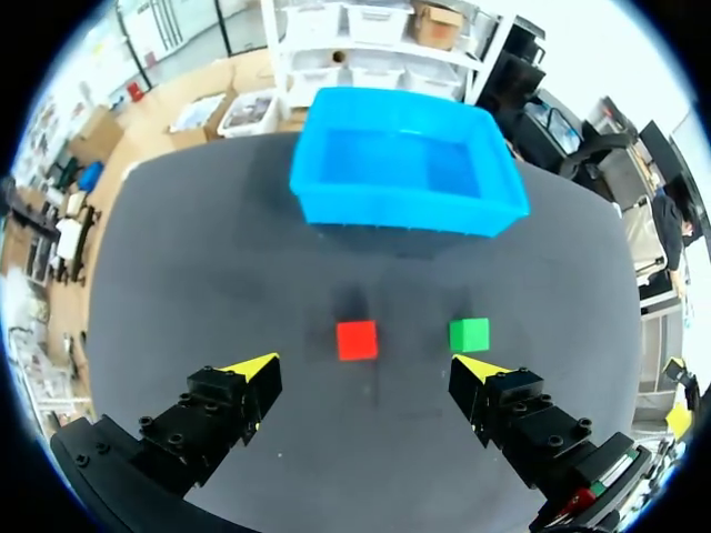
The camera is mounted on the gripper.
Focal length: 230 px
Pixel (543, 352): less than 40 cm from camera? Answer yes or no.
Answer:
Yes
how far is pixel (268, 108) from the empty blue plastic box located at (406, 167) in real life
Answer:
They're about 126.8 cm apart.
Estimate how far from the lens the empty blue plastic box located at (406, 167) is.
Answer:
Roughly 27.2 cm from the viewpoint.
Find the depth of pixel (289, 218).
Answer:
Close to 24.2 cm.
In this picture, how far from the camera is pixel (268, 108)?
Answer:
Close to 102.7 cm.
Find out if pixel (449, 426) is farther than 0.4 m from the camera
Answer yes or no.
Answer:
No
